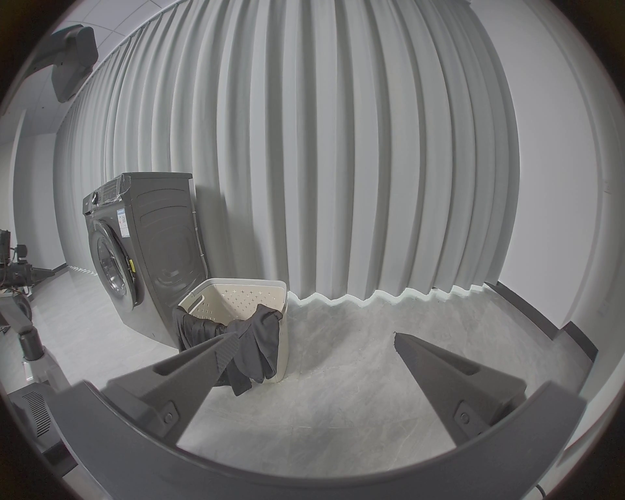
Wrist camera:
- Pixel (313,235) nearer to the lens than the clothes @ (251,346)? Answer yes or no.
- No
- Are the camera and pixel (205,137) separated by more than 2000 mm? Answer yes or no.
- No
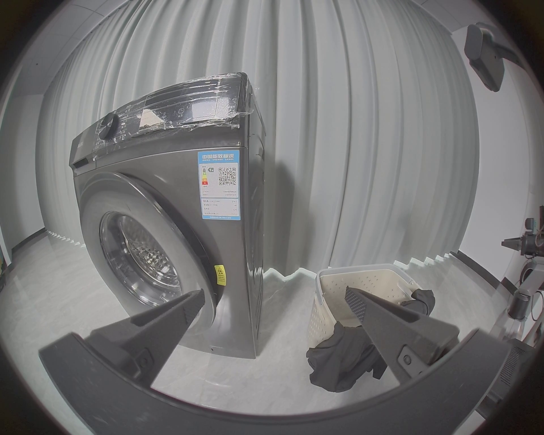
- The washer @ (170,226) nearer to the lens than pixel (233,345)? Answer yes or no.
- Yes
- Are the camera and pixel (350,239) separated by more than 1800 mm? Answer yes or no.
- No
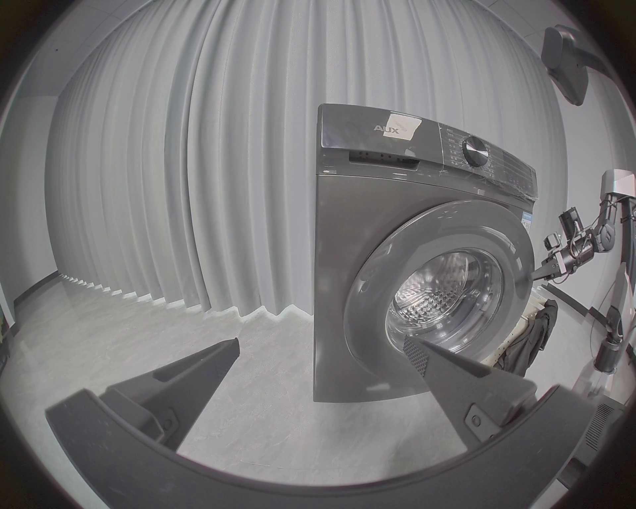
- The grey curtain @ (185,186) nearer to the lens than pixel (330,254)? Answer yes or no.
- No
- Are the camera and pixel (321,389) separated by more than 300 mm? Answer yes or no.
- Yes
